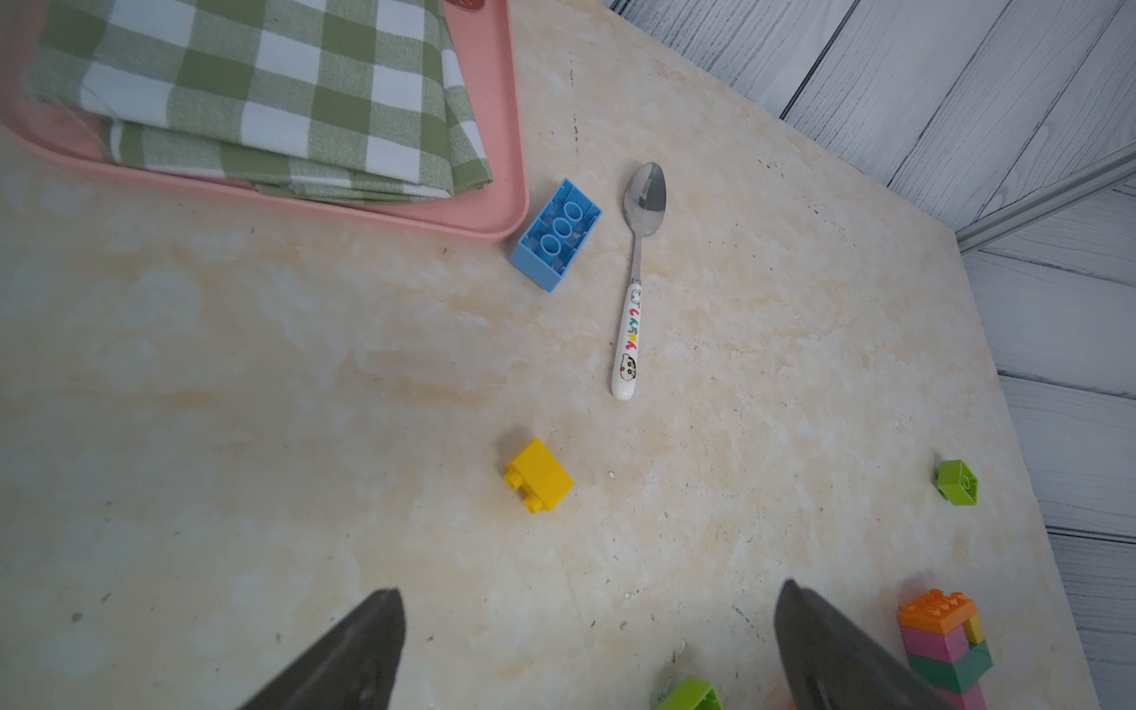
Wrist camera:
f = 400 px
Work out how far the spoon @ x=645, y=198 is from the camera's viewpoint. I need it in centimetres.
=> The depth is 30.5 cm.
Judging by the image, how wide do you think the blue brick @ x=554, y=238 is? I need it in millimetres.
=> About 32 mm, judging by the image.
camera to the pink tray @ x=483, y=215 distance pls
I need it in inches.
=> Its depth is about 9.7 in.
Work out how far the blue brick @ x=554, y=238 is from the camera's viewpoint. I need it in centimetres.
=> Somewhere near 24.3 cm.
